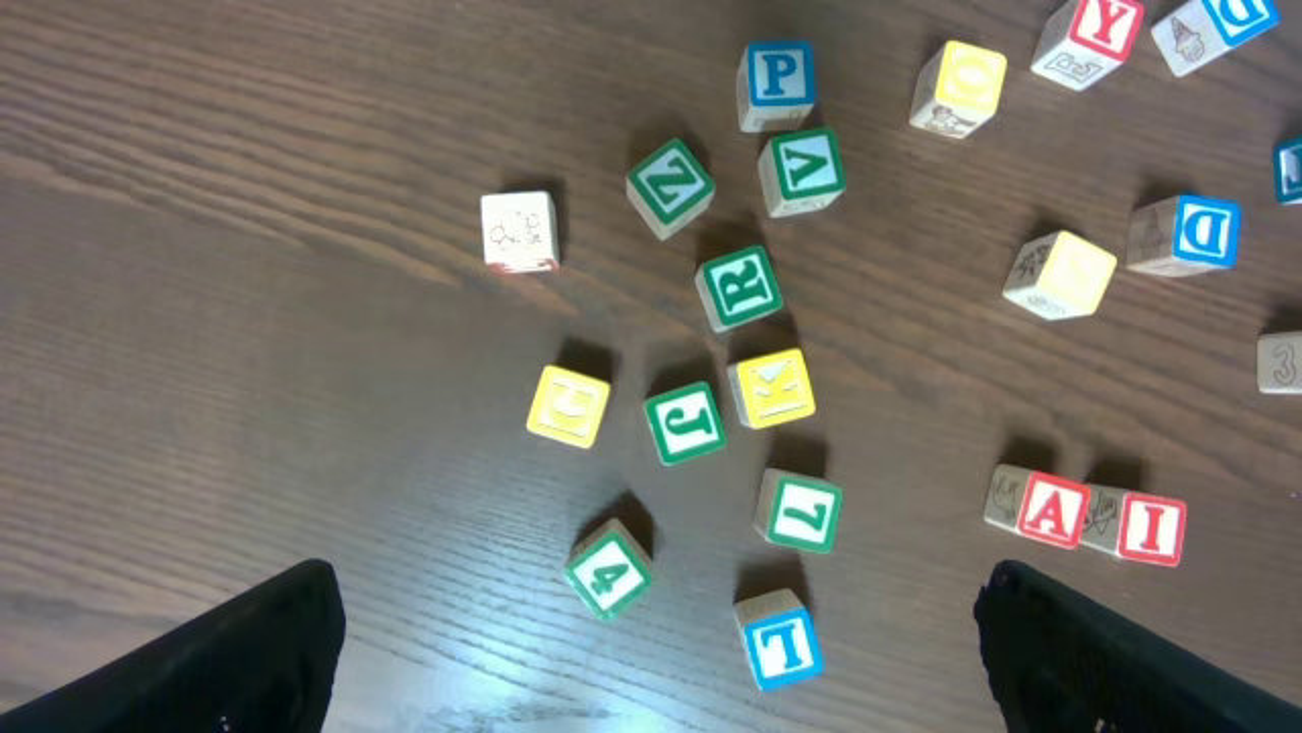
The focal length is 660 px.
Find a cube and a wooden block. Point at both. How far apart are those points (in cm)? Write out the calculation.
Cube: at (776, 624), depth ≈ 28.9 cm
Wooden block: at (1091, 29), depth ≈ 30.2 cm
Difference across the image ≈ 30.7 cm
Depth difference = 30.2 − 28.9 = 1.3 cm
Straight-line distance = √(difference across the image² + depth difference²) = √(30.7² + 1.3²) = 30.7 cm
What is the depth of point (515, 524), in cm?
31.6
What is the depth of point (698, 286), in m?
0.309
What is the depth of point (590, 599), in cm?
28.8
